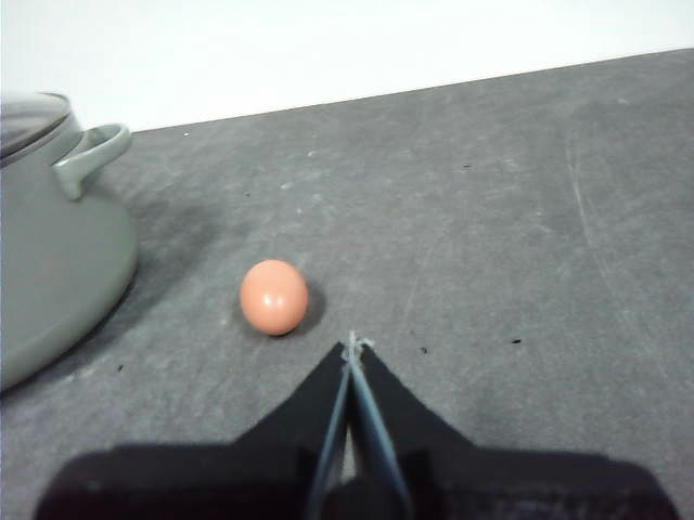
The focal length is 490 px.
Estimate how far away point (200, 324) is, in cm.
33.8
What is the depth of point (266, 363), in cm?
29.7
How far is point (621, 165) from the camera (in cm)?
42.3
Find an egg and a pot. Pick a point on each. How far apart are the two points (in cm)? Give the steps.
Egg: pixel (273, 298), depth ≈ 29.6 cm
Pot: pixel (55, 249), depth ≈ 29.8 cm
Offset in the image plane ≈ 13.5 cm
Depth offset = 29.8 − 29.6 = 0.2 cm
Straight-line distance = √(offset in the image plane² + depth offset²) = √(13.5² + 0.2²) = 13.5 cm
